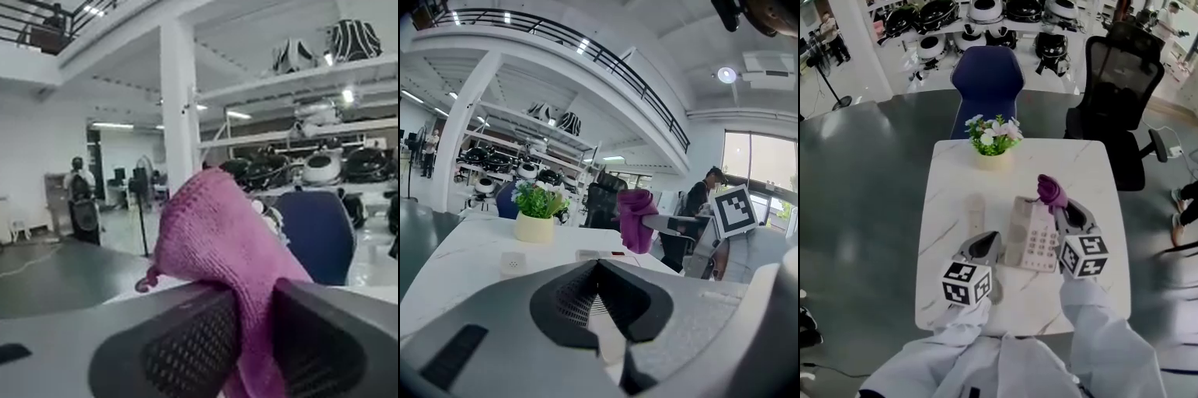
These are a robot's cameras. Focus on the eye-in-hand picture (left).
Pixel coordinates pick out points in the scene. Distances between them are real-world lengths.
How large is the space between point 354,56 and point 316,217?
3.852 feet

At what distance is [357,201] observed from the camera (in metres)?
1.712

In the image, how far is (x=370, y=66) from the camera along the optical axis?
1.199 metres

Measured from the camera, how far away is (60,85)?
346.5 centimetres

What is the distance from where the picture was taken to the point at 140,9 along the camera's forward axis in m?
2.141

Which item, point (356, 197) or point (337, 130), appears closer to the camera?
point (337, 130)

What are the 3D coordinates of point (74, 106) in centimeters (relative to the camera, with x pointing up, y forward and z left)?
(176.7, 476.2, 257.8)

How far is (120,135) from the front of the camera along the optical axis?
5.597m

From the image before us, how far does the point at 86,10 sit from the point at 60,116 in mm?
2023

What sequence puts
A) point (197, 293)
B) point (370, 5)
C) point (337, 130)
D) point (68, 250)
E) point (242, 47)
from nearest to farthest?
point (197, 293), point (337, 130), point (370, 5), point (242, 47), point (68, 250)

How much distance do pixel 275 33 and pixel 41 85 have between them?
134.90 inches

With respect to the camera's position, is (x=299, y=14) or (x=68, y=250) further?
(x=68, y=250)

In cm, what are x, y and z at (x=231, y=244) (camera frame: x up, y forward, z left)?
(-1.9, 10.2, -1.3)

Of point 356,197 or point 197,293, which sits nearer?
point 197,293

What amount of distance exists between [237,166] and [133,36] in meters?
1.755

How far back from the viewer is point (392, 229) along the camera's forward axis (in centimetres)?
134.1

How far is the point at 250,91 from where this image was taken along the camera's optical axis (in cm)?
185.6

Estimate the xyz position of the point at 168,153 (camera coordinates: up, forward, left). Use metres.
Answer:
(0.392, 2.205, 0.275)

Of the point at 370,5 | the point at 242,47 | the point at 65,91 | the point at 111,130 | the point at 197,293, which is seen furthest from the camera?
the point at 111,130

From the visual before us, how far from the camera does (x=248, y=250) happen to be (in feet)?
0.331

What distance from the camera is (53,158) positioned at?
456.5cm

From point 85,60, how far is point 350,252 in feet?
11.867

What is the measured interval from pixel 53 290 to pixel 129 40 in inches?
102.10
